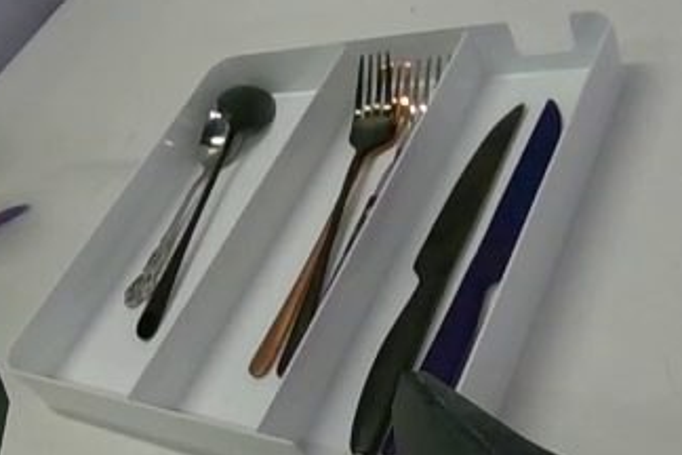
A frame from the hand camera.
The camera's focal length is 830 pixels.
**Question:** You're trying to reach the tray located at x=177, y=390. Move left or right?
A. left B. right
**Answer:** A

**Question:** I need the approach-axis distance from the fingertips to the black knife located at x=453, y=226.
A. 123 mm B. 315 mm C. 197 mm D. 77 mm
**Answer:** C

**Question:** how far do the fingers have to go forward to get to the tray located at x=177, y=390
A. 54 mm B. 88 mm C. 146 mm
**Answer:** C

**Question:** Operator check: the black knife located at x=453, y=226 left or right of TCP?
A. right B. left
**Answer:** A

